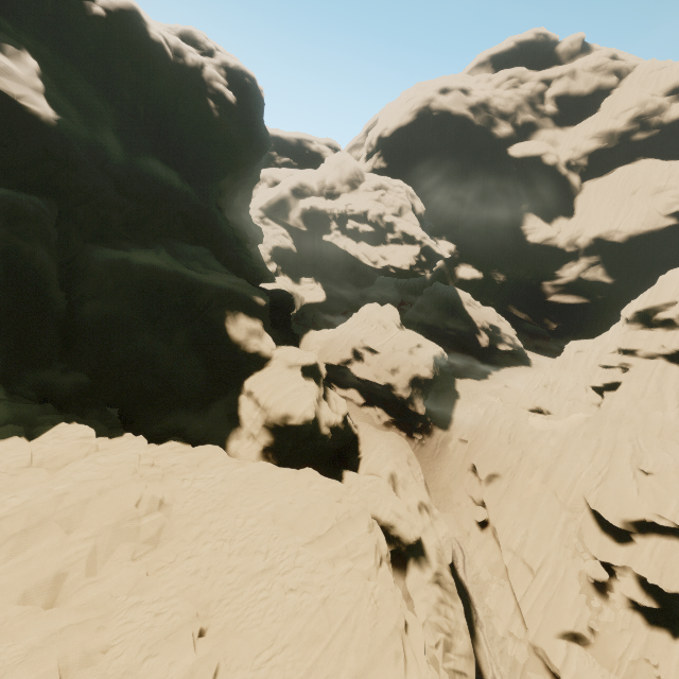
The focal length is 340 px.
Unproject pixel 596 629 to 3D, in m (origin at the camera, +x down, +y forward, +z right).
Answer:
(19.64, 22.98, 17.42)

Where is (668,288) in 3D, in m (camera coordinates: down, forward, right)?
(-5.74, 37.84, 36.72)

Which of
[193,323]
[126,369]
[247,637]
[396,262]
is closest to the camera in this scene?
[247,637]

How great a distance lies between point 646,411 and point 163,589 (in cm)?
4359

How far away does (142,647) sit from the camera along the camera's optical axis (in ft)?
35.7

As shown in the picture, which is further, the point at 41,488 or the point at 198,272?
the point at 198,272

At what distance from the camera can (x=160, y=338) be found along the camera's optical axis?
1007 inches

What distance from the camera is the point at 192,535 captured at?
1499cm

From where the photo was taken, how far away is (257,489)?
1788 centimetres

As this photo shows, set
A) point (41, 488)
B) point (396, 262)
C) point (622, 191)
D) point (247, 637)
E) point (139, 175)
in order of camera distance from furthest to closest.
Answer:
point (622, 191)
point (396, 262)
point (139, 175)
point (41, 488)
point (247, 637)

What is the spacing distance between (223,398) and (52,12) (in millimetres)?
33019

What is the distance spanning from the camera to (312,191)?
7144 cm

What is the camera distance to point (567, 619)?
23734mm

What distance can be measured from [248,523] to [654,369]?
150 feet

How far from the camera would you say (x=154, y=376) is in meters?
24.2

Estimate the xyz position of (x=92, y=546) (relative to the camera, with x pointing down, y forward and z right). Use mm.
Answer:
(7928, 12977, -9428)

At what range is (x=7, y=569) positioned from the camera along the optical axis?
11461 mm

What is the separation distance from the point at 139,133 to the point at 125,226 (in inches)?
385

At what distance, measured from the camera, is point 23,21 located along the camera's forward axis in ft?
80.1

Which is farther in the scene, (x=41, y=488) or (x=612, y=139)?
(x=612, y=139)

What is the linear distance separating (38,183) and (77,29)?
52.3ft

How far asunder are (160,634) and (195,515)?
4.72 metres

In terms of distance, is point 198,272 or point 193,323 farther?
point 198,272
